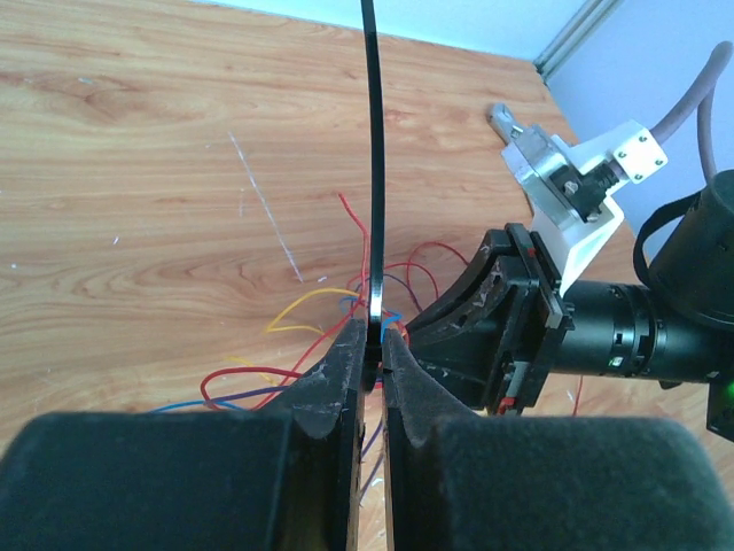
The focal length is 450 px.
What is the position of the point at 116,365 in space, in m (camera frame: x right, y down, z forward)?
(-0.175, 0.058, 0.301)

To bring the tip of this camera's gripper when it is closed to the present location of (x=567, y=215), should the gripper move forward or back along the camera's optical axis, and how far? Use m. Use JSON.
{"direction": "forward", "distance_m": 0.063}

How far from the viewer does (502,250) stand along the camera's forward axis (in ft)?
0.82

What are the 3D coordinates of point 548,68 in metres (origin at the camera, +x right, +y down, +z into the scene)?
(0.323, -0.390, 0.820)

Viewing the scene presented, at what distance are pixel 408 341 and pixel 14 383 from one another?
0.24 m

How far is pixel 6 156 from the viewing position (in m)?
0.33

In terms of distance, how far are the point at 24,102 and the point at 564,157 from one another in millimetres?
407

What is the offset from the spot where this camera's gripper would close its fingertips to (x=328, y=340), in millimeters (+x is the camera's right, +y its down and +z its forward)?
(-37, 33, 228)

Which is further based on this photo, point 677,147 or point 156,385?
point 677,147

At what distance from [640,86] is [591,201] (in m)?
0.66

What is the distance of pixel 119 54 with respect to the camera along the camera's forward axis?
415mm

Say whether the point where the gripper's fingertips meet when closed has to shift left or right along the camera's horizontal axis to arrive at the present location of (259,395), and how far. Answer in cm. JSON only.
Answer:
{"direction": "left", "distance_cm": 8.4}

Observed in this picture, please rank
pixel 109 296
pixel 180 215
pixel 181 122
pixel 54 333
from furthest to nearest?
pixel 181 122 → pixel 180 215 → pixel 109 296 → pixel 54 333

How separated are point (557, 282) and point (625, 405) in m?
0.36

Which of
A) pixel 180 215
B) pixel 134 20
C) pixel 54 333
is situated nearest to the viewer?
pixel 54 333

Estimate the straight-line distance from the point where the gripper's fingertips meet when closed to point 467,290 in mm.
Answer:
123

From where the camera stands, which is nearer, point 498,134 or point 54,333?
point 54,333

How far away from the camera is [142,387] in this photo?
0.30 metres

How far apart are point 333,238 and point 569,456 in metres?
0.40

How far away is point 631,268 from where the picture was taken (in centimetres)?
62.6

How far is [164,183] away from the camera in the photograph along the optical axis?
37.7cm

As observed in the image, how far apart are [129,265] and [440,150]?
380 millimetres

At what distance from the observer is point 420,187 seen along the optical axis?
51.1 cm

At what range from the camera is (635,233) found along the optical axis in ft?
2.38

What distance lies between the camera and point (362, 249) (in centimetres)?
43.6

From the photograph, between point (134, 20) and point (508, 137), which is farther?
point (508, 137)

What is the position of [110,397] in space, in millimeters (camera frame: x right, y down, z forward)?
(-173, 78, 291)
